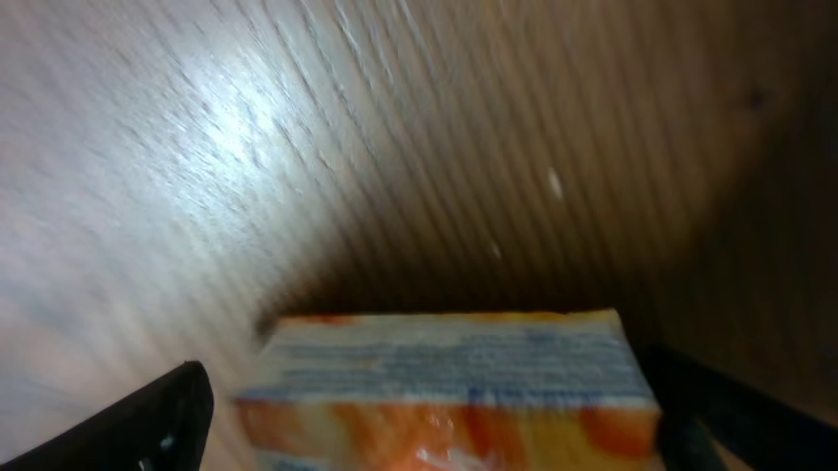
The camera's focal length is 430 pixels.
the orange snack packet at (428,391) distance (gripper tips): 0.9 inches
